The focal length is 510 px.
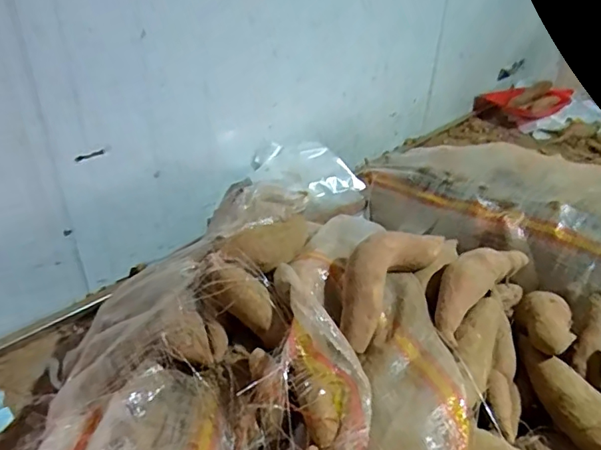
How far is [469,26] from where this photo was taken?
120.9 cm

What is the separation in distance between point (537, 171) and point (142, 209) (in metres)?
0.603

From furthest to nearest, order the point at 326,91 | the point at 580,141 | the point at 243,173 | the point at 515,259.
the point at 580,141 → the point at 326,91 → the point at 243,173 → the point at 515,259

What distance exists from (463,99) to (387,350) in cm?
108.4

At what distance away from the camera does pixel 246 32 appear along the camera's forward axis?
80.1cm

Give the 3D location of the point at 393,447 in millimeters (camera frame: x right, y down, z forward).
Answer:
(79, 187, 427)

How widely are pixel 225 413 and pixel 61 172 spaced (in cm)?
39.0

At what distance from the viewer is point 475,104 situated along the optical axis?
57.61 inches

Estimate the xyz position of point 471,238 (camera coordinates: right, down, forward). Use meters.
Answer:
(0.238, 0.019, 0.708)

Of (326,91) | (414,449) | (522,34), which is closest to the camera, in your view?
(414,449)

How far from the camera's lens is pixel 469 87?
139.8cm

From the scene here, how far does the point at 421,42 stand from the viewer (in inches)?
44.31

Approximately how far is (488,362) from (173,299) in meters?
0.328

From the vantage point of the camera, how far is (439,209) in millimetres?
762

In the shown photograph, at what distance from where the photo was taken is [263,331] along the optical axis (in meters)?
0.533

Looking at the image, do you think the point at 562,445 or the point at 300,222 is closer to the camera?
the point at 562,445

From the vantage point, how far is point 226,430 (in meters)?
0.498

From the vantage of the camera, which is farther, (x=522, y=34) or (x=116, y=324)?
(x=522, y=34)

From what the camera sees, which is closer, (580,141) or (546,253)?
(546,253)

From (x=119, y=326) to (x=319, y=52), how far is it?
0.631 metres

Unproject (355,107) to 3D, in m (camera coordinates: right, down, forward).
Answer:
(0.118, -0.252, 1.090)

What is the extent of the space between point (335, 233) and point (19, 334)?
1.497ft

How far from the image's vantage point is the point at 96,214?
0.738 metres
